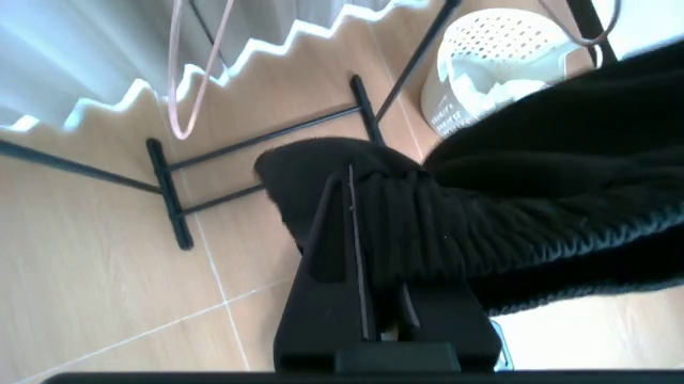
How far back from the lens is the surface at x=401, y=98 in m? Roughly is fine.
=> about 1.3 meters
Could you work out the distance between the surface at x=574, y=326 and the surface at x=463, y=98 in m? Roughly is fine.
=> about 1.0 meters
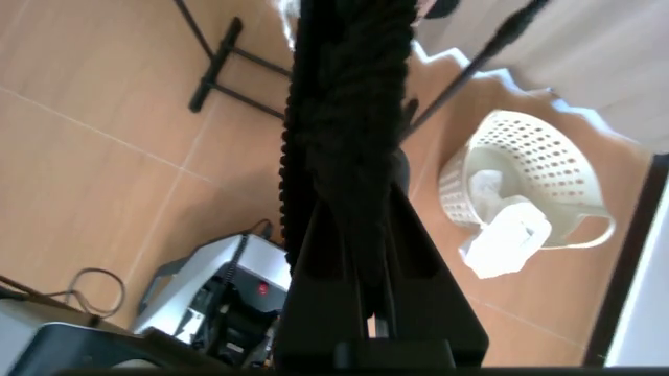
How far back from the lens is the surface at x=101, y=145 in m? Roughly is fine.
=> about 1.3 meters
Could you work out the distance between the surface at x=91, y=136 and the surface at x=433, y=29 in m? Roughly is fine.
=> about 1.3 meters
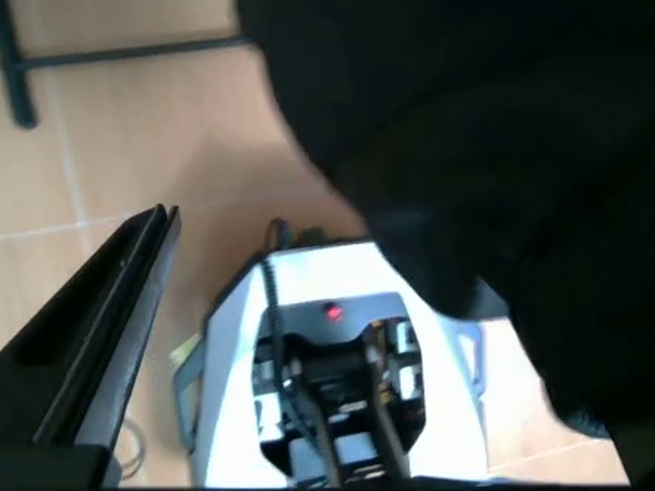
How far back from the lens is the surface at x=71, y=195 in m? Roughly is fine.
=> about 1.0 meters
Could you work out the distance between the surface at x=250, y=229 and the surface at x=213, y=408 in m? Roughly is fine.
=> about 0.4 meters
